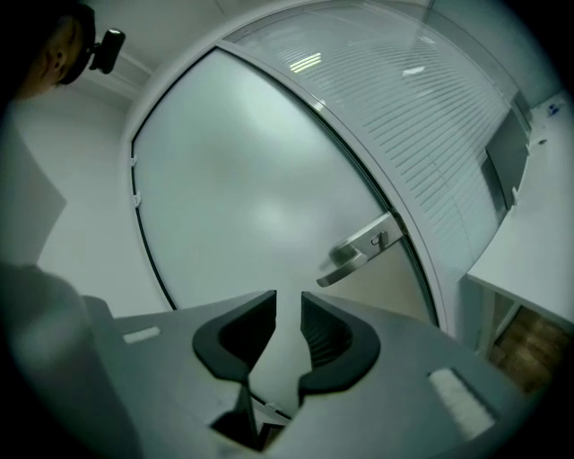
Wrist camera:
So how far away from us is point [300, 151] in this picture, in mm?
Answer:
319
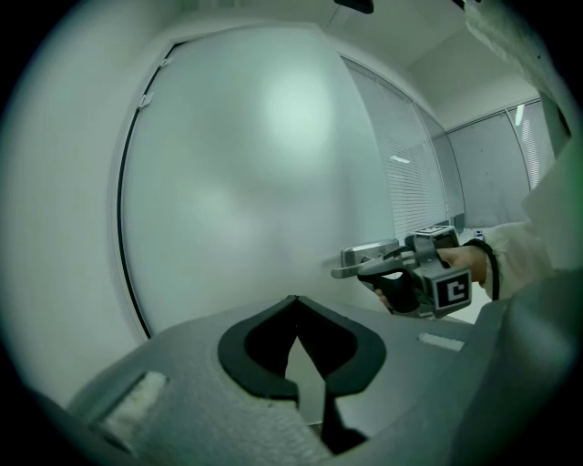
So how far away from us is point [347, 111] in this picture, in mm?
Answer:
526
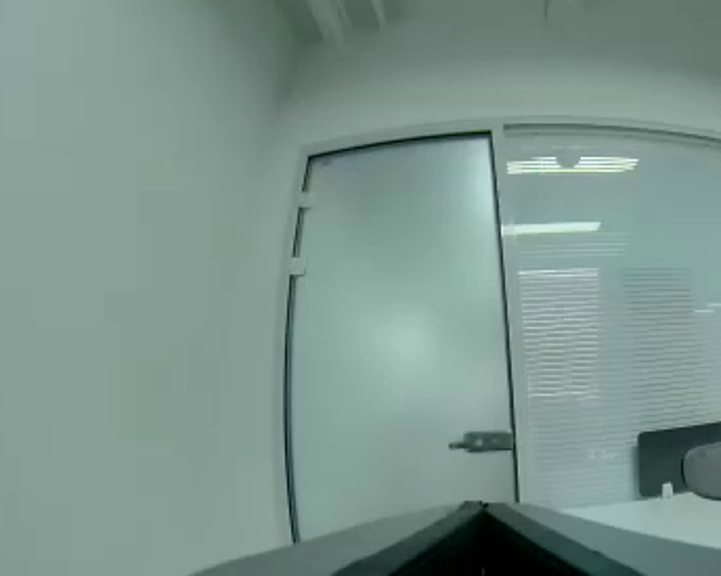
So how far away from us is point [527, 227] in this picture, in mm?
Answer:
1099
